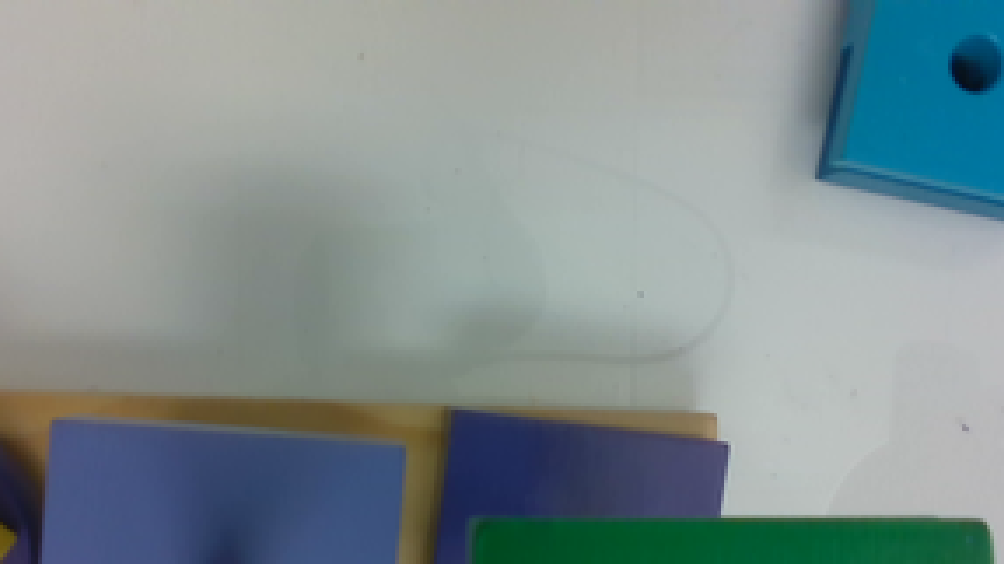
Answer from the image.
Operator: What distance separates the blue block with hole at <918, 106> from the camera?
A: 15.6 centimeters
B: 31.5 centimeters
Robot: B
